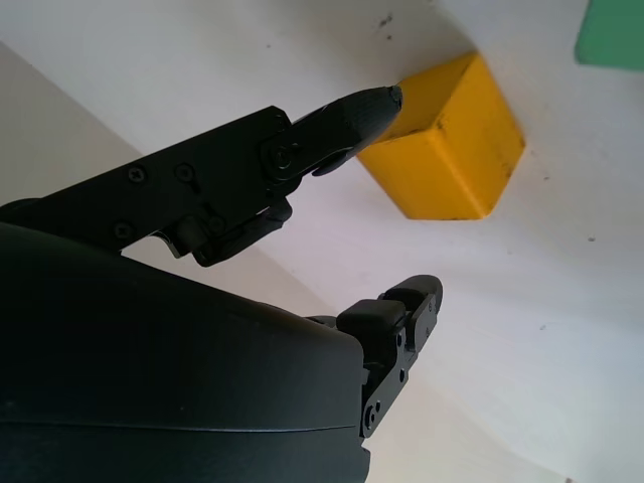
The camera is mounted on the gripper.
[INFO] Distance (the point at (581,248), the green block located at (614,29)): 160 mm.
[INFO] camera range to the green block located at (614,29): 80 mm.
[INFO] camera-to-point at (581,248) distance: 212 mm.
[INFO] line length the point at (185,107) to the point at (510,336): 356 mm.
